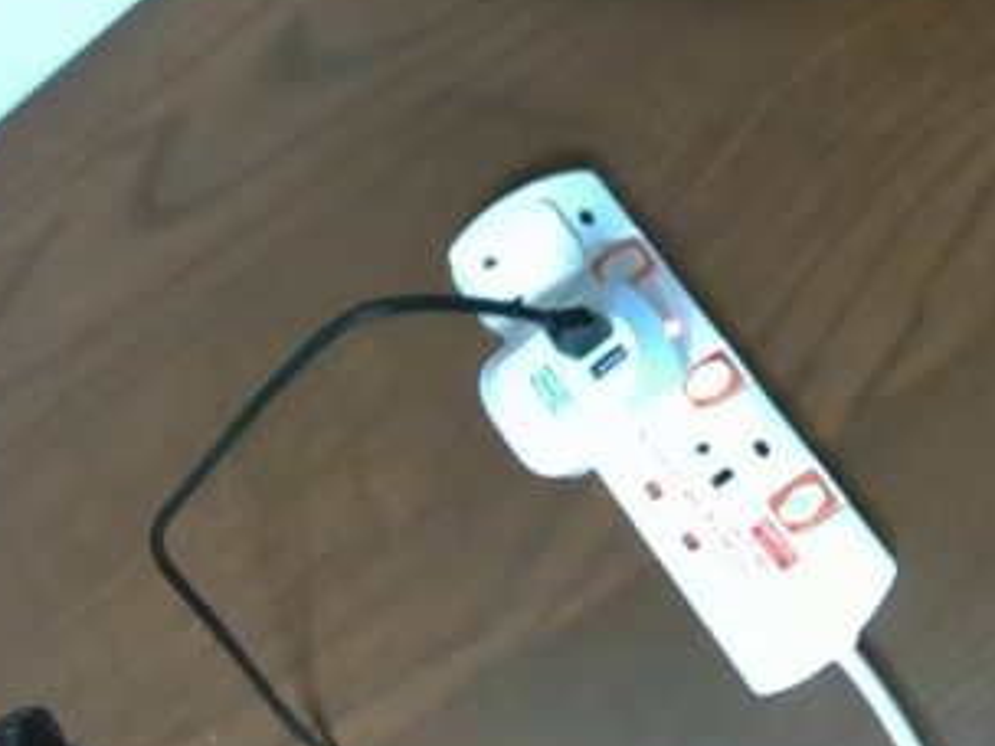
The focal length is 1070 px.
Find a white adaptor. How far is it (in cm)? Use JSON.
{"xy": [643, 413], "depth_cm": 38.1}
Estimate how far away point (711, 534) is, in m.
0.372
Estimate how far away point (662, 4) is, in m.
0.432
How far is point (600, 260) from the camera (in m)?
0.396
